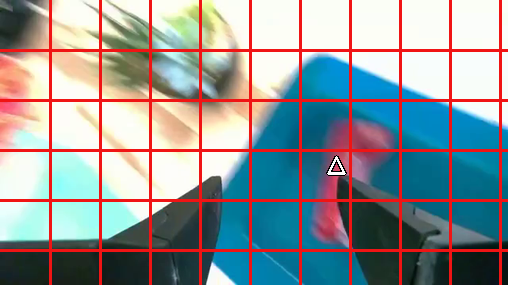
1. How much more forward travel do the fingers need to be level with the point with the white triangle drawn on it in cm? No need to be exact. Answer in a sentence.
In the pointing direction, the distance still to close between the jaws and the point with the white triangle drawn on it is 11 centimeters.
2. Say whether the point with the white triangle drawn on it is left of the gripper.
nope
